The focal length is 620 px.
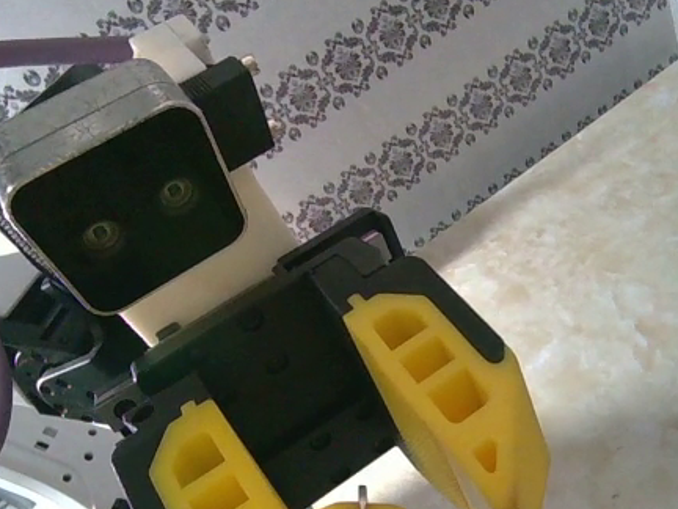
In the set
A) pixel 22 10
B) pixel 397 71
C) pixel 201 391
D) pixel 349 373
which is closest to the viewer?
pixel 201 391

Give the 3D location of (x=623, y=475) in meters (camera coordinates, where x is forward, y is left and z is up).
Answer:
(0.400, -0.193, -0.149)

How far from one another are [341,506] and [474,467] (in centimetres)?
4.1

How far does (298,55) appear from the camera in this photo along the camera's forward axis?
0.670 m

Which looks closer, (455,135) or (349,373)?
(349,373)

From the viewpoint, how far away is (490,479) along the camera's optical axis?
114mm

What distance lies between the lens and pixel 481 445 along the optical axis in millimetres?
120

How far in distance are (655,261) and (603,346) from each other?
0.325 feet

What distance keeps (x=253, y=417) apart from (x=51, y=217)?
76mm

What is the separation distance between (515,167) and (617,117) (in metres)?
0.136

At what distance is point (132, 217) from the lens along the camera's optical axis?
0.138 metres

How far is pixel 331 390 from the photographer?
0.176 m

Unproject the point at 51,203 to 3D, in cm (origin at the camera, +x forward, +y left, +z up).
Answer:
(12.4, 5.7, 1.0)

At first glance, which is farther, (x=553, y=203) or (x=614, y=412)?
(x=553, y=203)

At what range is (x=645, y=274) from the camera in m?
0.522

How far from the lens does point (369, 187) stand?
0.753m

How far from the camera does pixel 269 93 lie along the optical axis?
0.673m

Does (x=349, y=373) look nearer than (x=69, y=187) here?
No

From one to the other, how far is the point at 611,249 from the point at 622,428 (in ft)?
0.645

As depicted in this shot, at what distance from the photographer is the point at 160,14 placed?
0.613m

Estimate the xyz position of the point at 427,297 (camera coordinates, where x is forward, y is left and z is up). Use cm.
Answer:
(14.8, -2.1, -1.0)

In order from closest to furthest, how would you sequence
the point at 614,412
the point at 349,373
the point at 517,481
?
the point at 517,481 → the point at 349,373 → the point at 614,412

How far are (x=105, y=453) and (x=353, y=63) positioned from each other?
0.476 meters
